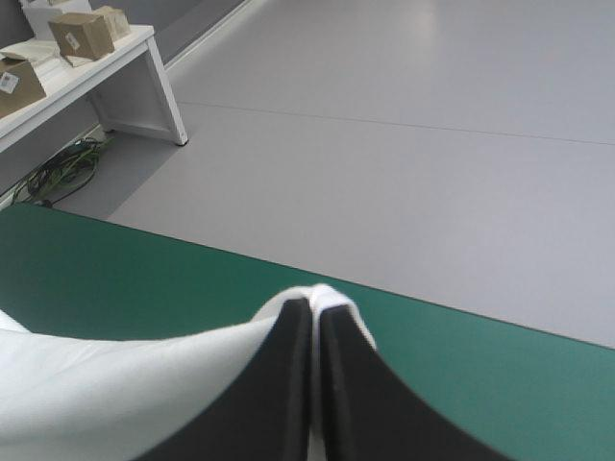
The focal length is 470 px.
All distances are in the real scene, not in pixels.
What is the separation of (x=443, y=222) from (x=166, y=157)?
4.093ft

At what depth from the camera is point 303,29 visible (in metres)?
2.956

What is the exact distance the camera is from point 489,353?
21.81 inches

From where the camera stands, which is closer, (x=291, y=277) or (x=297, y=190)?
(x=291, y=277)

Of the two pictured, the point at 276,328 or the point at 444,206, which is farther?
the point at 444,206

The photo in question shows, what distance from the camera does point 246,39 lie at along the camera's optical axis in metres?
2.977

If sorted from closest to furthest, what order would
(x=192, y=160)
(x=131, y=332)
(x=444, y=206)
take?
1. (x=131, y=332)
2. (x=444, y=206)
3. (x=192, y=160)

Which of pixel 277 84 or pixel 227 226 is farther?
pixel 277 84

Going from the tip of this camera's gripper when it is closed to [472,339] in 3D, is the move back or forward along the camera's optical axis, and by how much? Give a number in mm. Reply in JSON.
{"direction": "forward", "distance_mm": 448}

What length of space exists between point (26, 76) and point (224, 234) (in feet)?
2.707

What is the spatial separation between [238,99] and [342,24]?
0.940 meters

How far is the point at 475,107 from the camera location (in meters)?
2.024

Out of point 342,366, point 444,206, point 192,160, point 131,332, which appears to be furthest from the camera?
point 192,160

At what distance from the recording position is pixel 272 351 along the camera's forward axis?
0.091 m

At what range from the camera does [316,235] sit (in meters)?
1.592

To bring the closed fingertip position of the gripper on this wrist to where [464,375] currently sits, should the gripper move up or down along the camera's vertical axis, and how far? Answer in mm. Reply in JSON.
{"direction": "down", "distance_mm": 156}

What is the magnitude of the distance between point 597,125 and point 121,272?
179.7cm

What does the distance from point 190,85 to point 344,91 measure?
889mm

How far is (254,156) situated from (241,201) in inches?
11.39

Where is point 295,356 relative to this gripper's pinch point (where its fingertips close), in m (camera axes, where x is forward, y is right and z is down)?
(-0.033, -0.003, -0.004)

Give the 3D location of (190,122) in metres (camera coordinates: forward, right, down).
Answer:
(2.325, -0.565, -0.419)

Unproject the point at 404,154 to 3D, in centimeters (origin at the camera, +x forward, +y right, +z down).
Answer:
(185.6, 38.2, -21.1)

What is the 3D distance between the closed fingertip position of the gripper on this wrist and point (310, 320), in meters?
0.018

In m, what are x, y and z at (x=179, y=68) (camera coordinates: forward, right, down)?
(2.818, -0.751, -0.824)

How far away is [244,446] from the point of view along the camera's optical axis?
0.062 meters

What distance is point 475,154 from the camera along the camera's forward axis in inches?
70.37

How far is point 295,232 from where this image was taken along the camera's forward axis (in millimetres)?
1621
